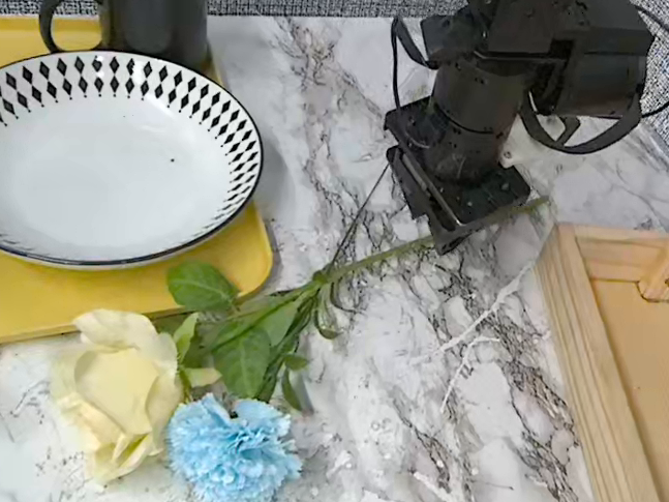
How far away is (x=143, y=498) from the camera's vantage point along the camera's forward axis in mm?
434

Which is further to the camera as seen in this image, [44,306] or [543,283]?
[543,283]

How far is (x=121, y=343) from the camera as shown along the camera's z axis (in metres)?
0.445

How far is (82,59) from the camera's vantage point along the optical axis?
0.609 metres

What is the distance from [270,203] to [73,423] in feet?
0.707

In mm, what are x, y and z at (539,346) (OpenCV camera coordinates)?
(165, 71, 538)

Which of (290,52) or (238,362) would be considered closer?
(238,362)

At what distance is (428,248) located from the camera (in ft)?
1.935

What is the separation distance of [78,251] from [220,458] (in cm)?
18.5

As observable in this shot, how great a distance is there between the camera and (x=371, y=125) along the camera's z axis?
0.685 m

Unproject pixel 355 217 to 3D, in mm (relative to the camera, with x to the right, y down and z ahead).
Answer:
(22, -27, 603)

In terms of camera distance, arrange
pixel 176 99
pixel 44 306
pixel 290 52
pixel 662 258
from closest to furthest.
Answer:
pixel 44 306
pixel 662 258
pixel 176 99
pixel 290 52

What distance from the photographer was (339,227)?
59.4cm

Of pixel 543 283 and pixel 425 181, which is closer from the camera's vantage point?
pixel 425 181

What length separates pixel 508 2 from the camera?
337 millimetres

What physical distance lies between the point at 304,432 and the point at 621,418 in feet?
0.685

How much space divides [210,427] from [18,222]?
0.210m

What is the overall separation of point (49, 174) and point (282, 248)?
170mm

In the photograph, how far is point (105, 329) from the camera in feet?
1.460

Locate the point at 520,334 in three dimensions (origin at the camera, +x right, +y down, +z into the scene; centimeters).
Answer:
(15.1, 6.3, 54.4)

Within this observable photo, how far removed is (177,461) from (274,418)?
56 mm

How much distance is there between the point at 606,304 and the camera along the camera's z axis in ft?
1.822

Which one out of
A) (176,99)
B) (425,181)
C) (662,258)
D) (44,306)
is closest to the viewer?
(425,181)
